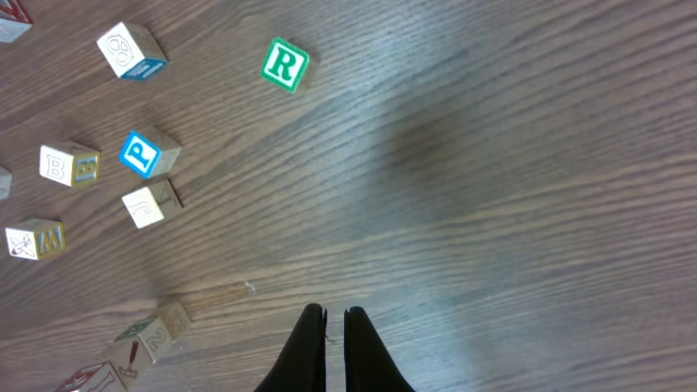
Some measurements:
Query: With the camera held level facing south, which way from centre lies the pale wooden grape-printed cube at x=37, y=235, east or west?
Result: east
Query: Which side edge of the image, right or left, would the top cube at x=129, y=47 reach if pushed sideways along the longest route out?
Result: right
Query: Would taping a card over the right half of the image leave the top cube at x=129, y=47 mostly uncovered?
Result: yes
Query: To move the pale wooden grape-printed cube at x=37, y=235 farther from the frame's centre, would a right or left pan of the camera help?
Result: right
